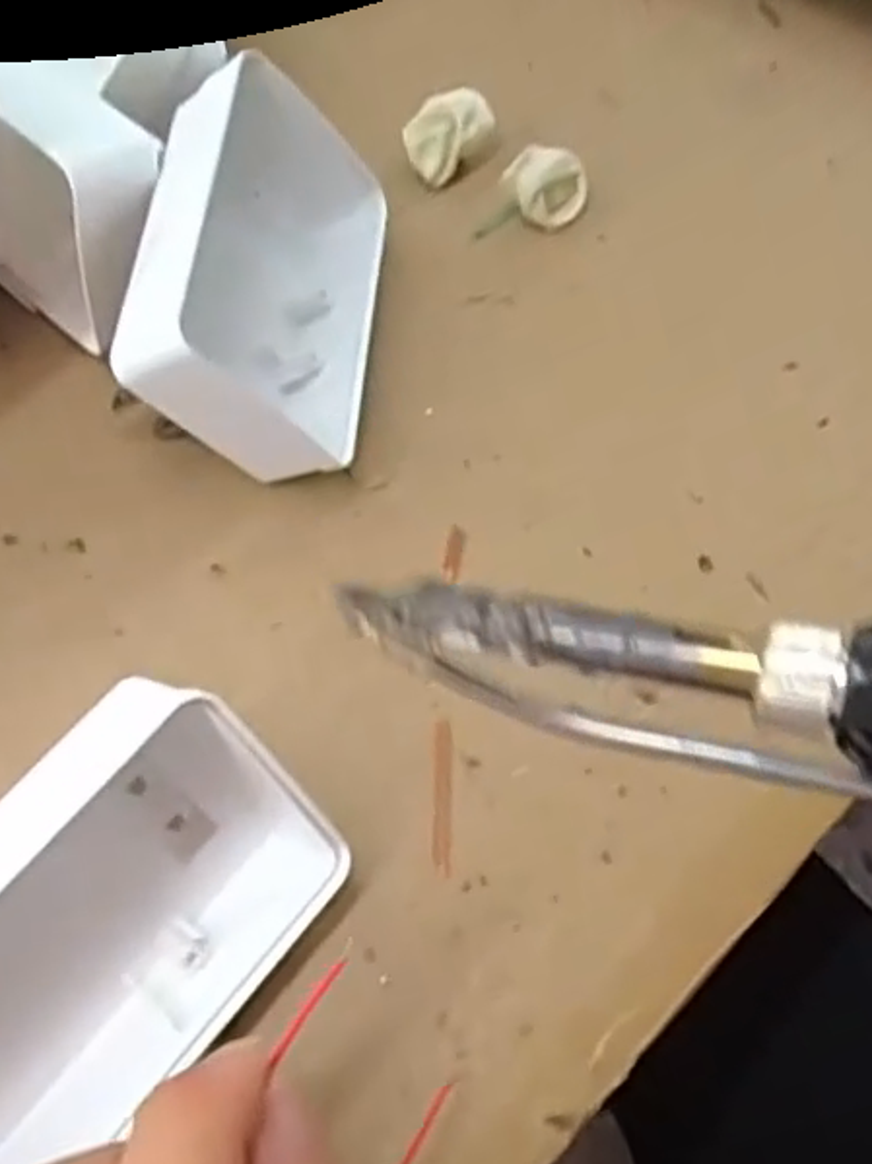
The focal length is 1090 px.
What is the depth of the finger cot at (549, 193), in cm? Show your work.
Endpoints: (500, 183), (588, 183)
Actual size ≈ 2.4 cm
Apparent size = 588 − 500 = 88 px
Distance from the camera = focal length × actual size ÷ apparent size = 1090 × 2.4 ÷ 88 = 29.7 cm
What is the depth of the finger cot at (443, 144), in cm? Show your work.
Endpoints: (411, 166), (485, 97)
Actual size ≈ 2.9 cm
Apparent size = √((485 − 411)² + (166 − 97)²) = 101 px
Distance from the camera = focal length × actual size ÷ apparent size = 1090 × 2.9 ÷ 101 = 31.3 cm
